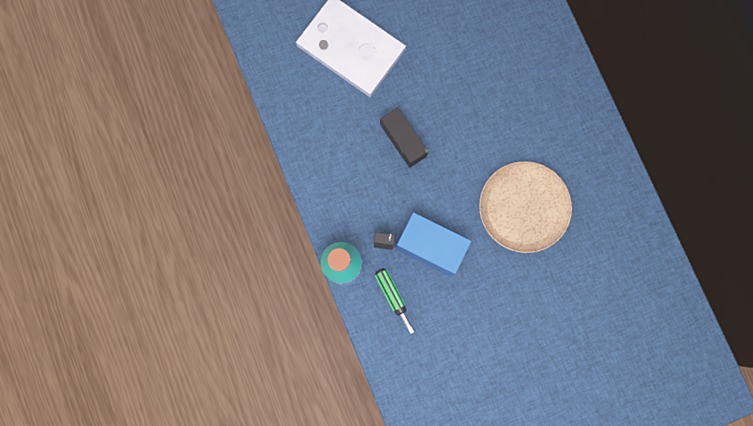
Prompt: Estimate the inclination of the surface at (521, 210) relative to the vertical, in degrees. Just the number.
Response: 90

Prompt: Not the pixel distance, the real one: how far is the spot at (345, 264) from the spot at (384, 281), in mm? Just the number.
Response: 169

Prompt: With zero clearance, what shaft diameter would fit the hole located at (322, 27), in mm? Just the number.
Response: 17

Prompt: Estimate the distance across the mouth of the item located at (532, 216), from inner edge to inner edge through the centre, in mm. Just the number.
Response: 142

